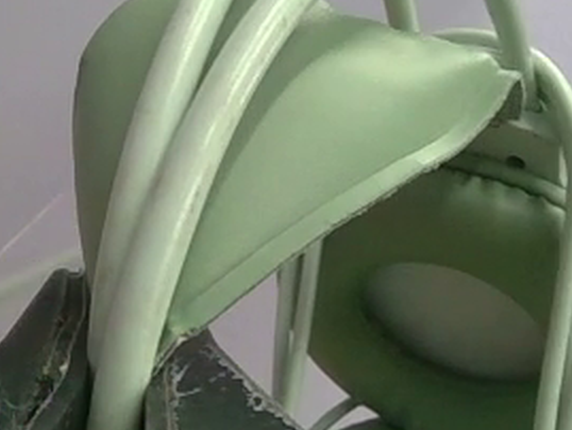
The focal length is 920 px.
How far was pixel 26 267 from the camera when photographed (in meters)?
1.053

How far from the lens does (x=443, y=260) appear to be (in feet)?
0.744

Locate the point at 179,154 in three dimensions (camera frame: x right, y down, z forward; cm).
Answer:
(-1.2, -0.7, 10.2)

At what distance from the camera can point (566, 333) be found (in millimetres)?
215

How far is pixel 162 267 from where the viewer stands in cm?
10.3

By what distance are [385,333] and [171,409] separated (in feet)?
0.545

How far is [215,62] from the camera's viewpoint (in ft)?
0.371

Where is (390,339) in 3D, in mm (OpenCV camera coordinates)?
(27, 33, 253)

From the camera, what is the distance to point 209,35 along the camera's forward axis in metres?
0.114

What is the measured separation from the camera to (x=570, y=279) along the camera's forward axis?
0.685 ft

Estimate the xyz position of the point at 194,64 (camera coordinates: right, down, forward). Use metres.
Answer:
(-0.011, -0.018, 0.111)

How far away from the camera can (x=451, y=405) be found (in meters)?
0.259

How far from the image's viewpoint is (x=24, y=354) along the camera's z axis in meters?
0.104
